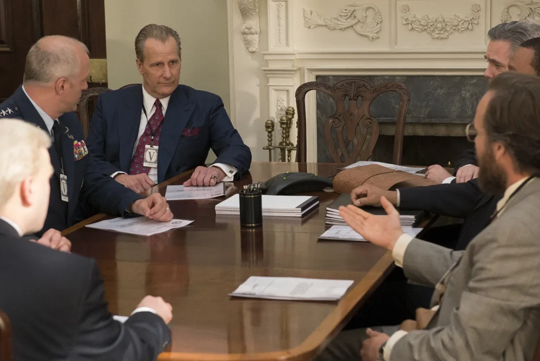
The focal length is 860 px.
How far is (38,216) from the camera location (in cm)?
154

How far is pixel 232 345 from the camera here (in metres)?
1.66

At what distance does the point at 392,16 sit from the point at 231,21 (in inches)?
35.6

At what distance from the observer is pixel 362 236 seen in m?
2.14

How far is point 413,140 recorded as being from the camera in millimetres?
5080

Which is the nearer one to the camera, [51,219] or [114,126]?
[51,219]

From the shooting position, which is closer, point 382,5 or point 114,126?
point 114,126

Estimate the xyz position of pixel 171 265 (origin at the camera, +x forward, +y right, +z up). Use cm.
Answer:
(221, -25, -22)

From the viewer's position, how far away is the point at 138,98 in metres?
3.72

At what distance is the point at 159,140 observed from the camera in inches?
144

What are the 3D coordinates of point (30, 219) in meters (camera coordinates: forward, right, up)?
(1.52, -0.43, -0.07)

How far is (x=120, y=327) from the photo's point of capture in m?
1.58

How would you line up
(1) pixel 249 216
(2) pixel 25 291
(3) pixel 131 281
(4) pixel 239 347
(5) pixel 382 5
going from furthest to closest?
1. (5) pixel 382 5
2. (1) pixel 249 216
3. (3) pixel 131 281
4. (4) pixel 239 347
5. (2) pixel 25 291

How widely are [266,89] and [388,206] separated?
2.84m

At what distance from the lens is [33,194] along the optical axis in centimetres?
151

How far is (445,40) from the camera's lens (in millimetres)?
4646

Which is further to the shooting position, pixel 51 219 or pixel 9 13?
pixel 9 13

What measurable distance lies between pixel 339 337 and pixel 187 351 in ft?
2.41

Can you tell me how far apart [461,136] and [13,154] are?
377 cm

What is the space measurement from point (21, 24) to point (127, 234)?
3.29 m

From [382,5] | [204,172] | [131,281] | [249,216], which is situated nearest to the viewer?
[131,281]

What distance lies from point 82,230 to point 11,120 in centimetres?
110

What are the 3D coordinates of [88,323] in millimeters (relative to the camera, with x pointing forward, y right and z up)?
(1500, -319, -250)
